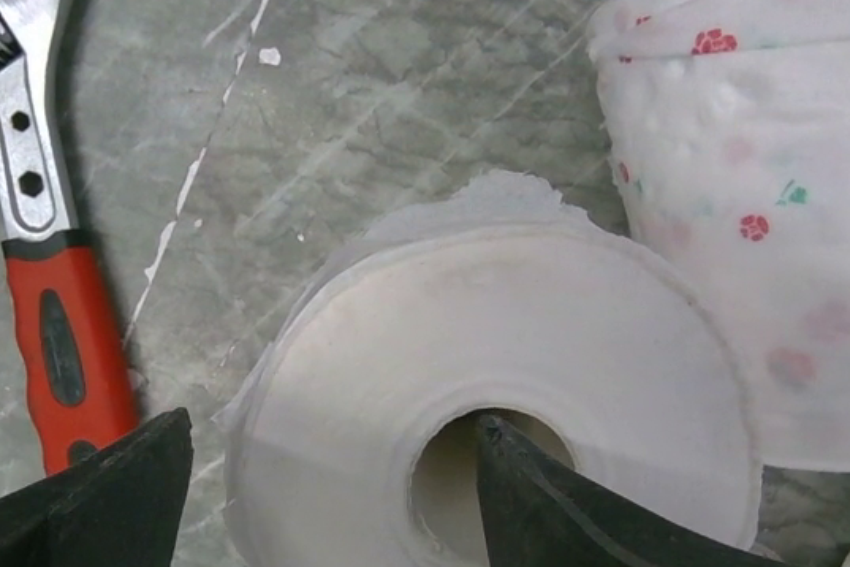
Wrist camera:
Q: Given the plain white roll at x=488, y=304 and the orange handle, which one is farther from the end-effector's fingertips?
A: The orange handle.
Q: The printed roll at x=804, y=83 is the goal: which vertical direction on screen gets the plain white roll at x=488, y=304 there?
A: Up.
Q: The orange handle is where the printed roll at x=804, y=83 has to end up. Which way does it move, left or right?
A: Left.
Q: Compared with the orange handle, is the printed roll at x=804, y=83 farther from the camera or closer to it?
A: Closer.
